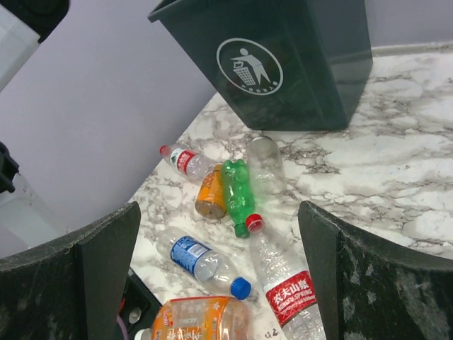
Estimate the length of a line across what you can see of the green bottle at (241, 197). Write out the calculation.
True size: about 5.5 cm
Edges: (225, 201), (252, 196)
Apparent size = sqrt((252 - 225)^2 + (201 - 196)^2) = 27 px
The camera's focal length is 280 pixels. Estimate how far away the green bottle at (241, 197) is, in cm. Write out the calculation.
Distance = focal length * true size / apparent size = 280 * 5.5 / 27 = 57.0 cm
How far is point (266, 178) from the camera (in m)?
0.551
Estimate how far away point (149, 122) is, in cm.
86.4
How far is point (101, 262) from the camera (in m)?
0.106
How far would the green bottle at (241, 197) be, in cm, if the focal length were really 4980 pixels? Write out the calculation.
Distance = focal length * true size / apparent size = 4980 * 5.5 / 27 = 1014.4 cm
